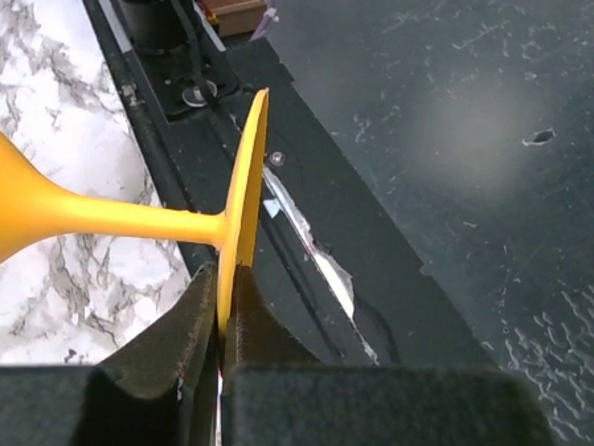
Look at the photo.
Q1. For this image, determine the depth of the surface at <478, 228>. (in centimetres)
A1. 37.0 cm.

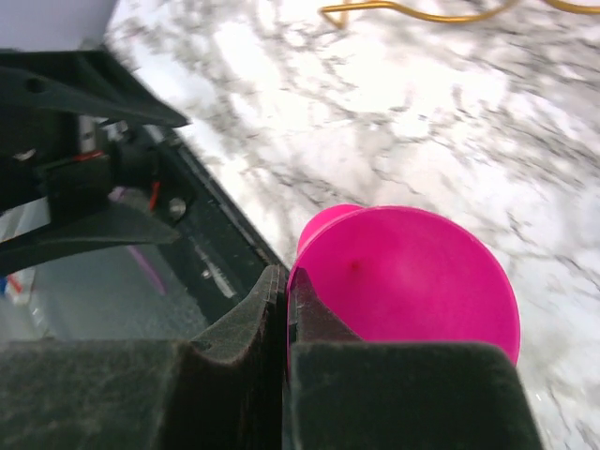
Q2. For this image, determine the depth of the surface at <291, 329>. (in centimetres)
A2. 8.5 cm.

